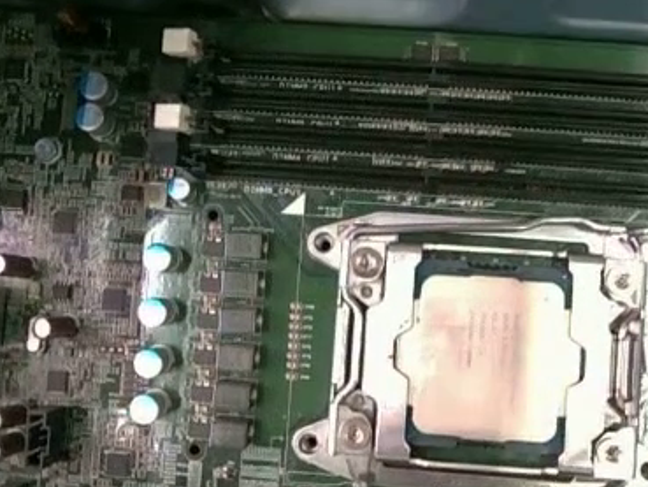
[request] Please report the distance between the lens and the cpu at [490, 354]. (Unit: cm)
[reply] About 18.4 cm.
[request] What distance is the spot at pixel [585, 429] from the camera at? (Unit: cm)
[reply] About 18.1 cm.
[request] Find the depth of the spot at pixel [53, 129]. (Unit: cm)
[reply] About 21.0 cm.
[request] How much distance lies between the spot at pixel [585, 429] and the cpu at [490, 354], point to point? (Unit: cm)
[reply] About 3.3 cm.
